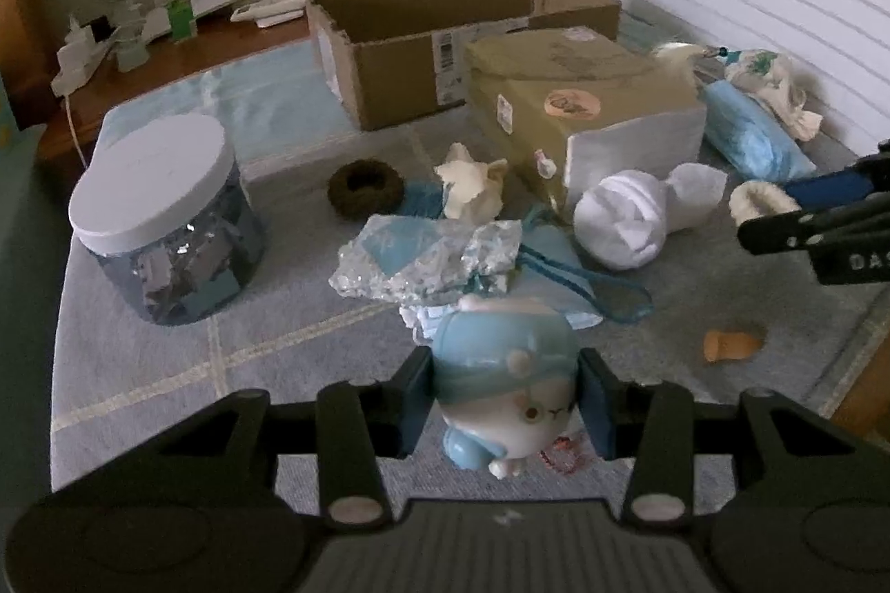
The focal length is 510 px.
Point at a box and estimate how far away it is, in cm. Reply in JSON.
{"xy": [575, 108], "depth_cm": 25.5}
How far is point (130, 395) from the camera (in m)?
0.195
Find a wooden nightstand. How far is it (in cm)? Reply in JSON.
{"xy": [223, 39], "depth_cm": 65.2}
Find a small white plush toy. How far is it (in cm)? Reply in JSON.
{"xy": [472, 186], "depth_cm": 25.3}
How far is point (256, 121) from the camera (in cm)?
36.7
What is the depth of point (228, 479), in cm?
6.0
